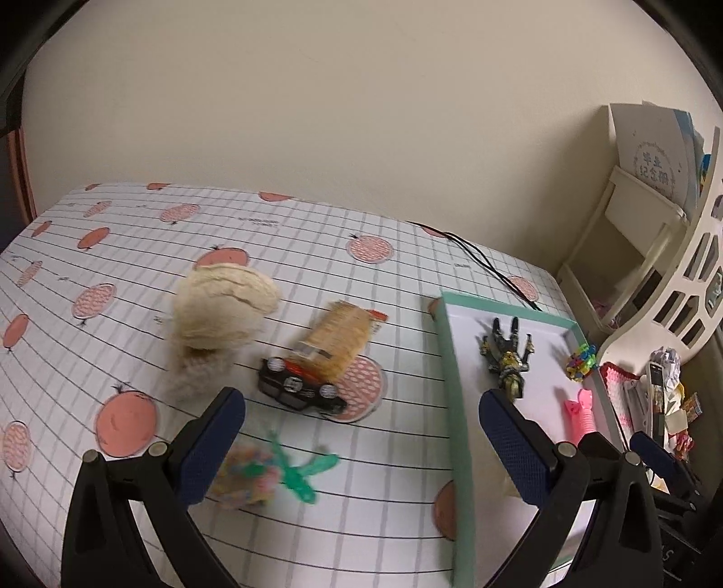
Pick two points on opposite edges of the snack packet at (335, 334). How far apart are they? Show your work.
True span ~ 4.3 cm
Opposite edges: (319, 322), (358, 353)
Span in pixels = sqrt((358 - 319)**2 + (353 - 322)**2) = 50 px
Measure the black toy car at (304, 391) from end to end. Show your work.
True span ~ 6.6 cm
Opposite edges: (260, 368), (341, 412)
Span in pixels = sqrt((341 - 260)**2 + (412 - 368)**2) = 92 px
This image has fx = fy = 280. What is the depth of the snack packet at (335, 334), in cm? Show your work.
Depth = focal length * true span / span in pixels = 280 * 4.3 / 50 = 24.1 cm
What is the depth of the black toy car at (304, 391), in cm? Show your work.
Depth = focal length * true span / span in pixels = 280 * 6.6 / 92 = 20.1 cm
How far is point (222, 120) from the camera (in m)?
0.41
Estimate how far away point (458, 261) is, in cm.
40.6
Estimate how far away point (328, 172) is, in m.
0.48
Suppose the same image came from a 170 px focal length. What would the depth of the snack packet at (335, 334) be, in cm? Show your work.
Depth = focal length * true span / span in pixels = 170 * 4.3 / 50 = 14.6 cm
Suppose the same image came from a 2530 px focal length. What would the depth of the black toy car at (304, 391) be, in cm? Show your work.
Depth = focal length * true span / span in pixels = 2530 * 6.6 / 92 = 181.5 cm
